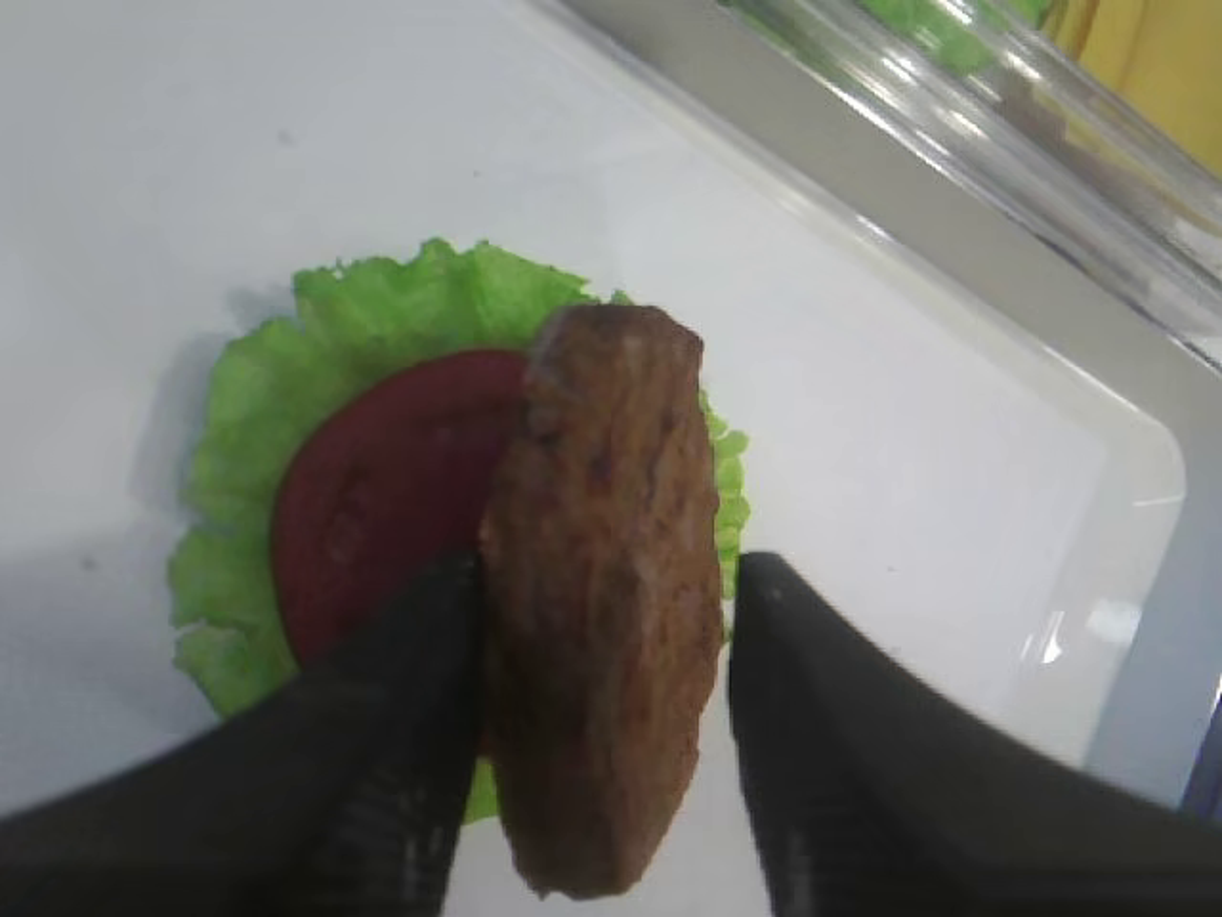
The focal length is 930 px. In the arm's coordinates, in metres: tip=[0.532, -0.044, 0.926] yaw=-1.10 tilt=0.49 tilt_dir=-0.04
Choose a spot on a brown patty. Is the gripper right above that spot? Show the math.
Brown patty: at (600, 621)
Going straight down, the gripper lands at: (612, 621)
Error right in the picture ≈ -0.004 m
Error up in the picture ≈ 0.002 m
Picture right, in the arm's axes = (cos(yaw), sin(yaw)) = (cos(-1.10), sin(-1.10)) = (0.454, -0.891)
Picture up, in the arm's axes = (-sin(yaw), cos(yaw)) = (0.891, 0.454)
Move = error right × picture right + error up × picture up = -0.004 × (0.454, -0.891) + 0.002 × (0.891, 0.454) = (0.000, 0.004) m
New position = tip + move = (0.532, -0.044) + (0.000, 0.004) = (0.532, -0.040) m
Distance to move = √(0.000² + 0.004²) = 0.004 m
Lined up (within 0.02 m)? 0.004 < 0.02, so yes
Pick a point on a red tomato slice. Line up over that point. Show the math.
Red tomato slice: at (371, 509)
Going straight down, the gripper lands at: (612, 621)
Error right in the picture ≈ -0.030 m
Error up in the picture ≈ 0.012 m
Picture right, in the arm's axes = (cos(yaw), sin(yaw)) = (cos(-1.10), sin(-1.10)) = (0.454, -0.891)
Picture up, in the arm's axes = (-sin(yaw), cos(yaw)) = (0.891, 0.454)
Move = error right × picture right + error up × picture up = -0.030 × (0.454, -0.891) + 0.012 × (0.891, 0.454) = (-0.003, 0.032) m
New position = tip + move = (0.532, -0.044) + (-0.003, 0.032) = (0.529, -0.012) m
Distance to move = √((-0.003)² + 0.032²) = 0.032 m
Already lined up (within 0.02 m)? 0.032 ≥ 0.02, so no
